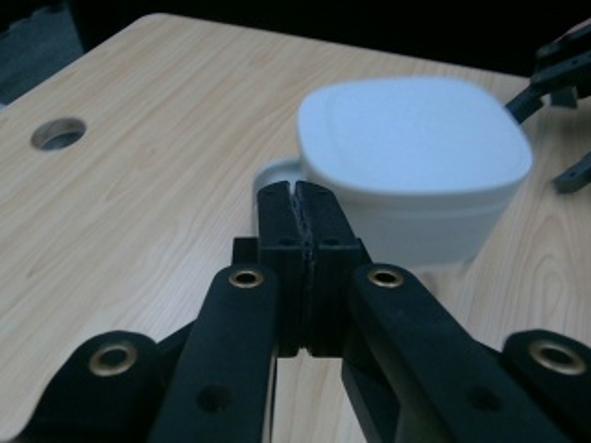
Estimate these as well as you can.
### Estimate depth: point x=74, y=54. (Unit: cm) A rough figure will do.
188

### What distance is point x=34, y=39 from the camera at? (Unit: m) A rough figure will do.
1.99

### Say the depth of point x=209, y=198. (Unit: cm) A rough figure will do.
30

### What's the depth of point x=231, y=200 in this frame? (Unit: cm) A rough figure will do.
30

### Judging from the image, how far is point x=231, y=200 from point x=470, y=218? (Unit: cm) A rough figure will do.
18

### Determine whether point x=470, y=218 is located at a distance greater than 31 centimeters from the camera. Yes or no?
no

